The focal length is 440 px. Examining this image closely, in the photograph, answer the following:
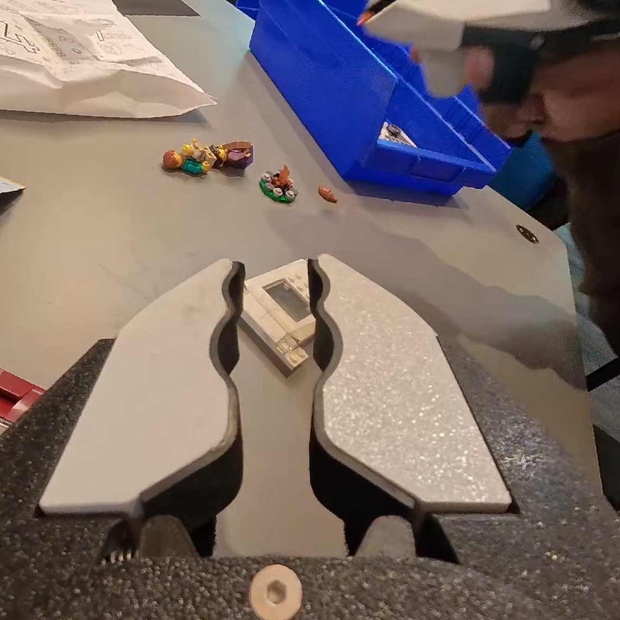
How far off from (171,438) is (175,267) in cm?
19.2

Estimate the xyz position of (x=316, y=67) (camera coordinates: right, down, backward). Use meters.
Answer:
(0.004, -0.247, -0.437)

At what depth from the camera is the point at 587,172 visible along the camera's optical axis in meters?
0.305

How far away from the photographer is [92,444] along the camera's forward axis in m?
0.070

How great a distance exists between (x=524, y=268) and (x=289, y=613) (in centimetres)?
51.9

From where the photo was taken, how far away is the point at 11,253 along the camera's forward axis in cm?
20.1

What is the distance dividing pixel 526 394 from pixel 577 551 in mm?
311

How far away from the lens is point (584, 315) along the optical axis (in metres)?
2.481

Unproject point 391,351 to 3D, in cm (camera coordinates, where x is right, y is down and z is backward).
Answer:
(1.6, 0.8, -9.2)

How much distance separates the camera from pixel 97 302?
20.9 centimetres

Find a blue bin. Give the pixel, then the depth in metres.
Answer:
(367,90), 0.383 metres

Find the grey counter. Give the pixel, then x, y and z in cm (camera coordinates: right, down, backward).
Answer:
(95,225), at (-12.3, -4.8, -23.8)

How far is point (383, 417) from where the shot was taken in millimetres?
78

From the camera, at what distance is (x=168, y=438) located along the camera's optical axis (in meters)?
0.071

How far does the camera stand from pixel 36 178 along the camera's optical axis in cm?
23.8

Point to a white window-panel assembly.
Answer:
(279, 308)

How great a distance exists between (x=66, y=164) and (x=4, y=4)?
0.668 ft
